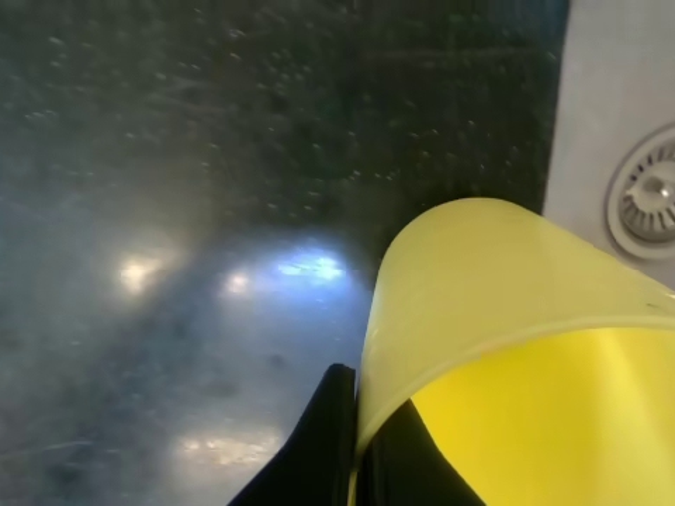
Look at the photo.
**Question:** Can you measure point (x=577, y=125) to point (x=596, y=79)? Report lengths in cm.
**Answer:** That's roughly 1.4 cm.

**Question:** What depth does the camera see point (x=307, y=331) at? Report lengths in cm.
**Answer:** About 15.5 cm from the camera.

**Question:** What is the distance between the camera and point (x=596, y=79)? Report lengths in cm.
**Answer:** Looks like 13.8 cm.

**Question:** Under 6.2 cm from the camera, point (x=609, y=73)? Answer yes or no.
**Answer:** no

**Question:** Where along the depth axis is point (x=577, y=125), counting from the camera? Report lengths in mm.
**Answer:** Approximately 142 mm.

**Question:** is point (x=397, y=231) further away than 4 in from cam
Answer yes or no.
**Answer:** yes

